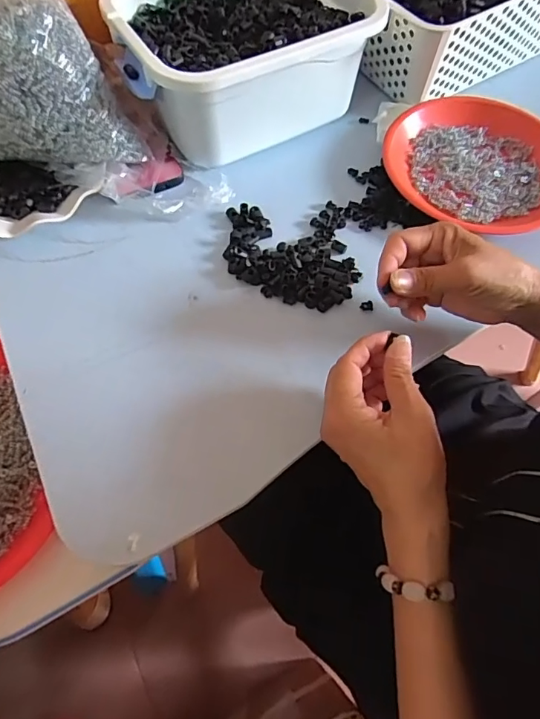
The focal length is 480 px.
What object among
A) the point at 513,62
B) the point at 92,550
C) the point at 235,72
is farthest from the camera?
the point at 513,62

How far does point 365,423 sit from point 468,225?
25.5cm

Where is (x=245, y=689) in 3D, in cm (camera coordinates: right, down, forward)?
(-3.9, 55.4, 89.4)

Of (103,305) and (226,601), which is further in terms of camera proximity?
(226,601)

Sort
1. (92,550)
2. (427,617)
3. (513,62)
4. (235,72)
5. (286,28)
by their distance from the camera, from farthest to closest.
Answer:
1. (513,62)
2. (286,28)
3. (235,72)
4. (92,550)
5. (427,617)

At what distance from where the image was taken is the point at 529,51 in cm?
53.6

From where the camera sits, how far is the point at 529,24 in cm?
48.3

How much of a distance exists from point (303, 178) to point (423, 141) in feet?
0.468

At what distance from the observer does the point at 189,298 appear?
1.407 ft

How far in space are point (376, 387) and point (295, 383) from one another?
0.067 m

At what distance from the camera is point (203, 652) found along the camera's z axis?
0.930 meters

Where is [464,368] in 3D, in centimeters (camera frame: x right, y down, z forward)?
(24.3, 0.5, 59.2)

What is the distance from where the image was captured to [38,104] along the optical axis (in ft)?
1.259

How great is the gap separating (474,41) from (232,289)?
0.366 meters

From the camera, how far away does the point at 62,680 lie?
0.889m

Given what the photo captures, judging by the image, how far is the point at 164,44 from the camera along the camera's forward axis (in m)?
0.435

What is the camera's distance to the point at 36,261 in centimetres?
44.4

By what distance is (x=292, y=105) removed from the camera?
0.469m

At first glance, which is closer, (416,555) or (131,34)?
(416,555)

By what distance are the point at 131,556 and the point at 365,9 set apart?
53.6cm

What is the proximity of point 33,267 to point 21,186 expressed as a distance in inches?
3.70

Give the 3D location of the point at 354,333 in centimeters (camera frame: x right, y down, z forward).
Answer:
(7.6, -2.7, 42.3)

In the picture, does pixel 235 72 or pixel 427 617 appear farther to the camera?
pixel 235 72
